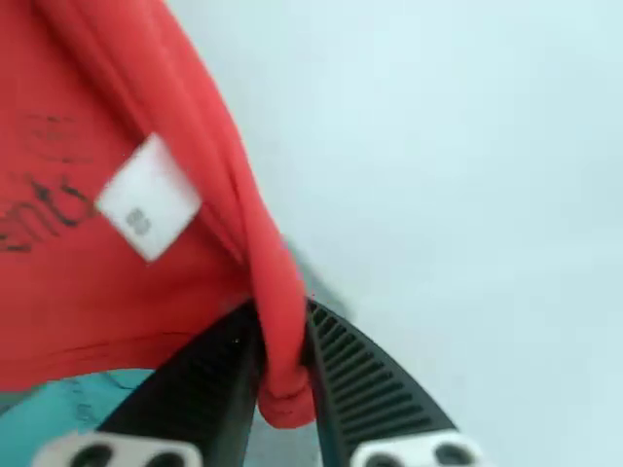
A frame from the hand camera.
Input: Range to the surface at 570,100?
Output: 54.4 cm.
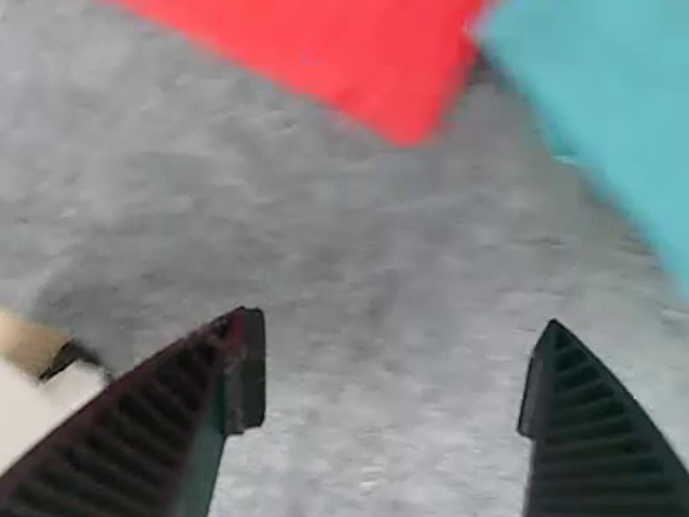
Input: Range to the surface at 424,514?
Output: 26.9 cm.
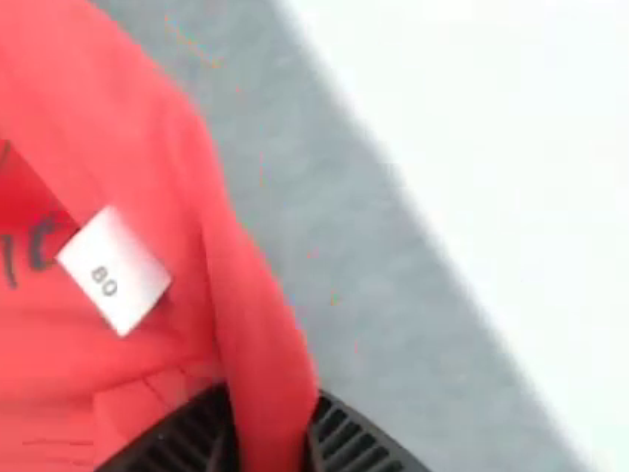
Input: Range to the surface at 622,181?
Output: 48.2 cm.
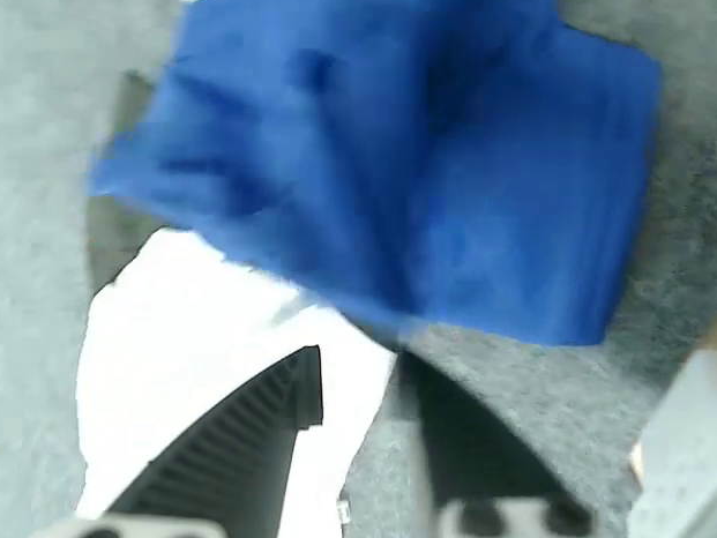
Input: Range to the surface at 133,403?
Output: 29.6 cm.
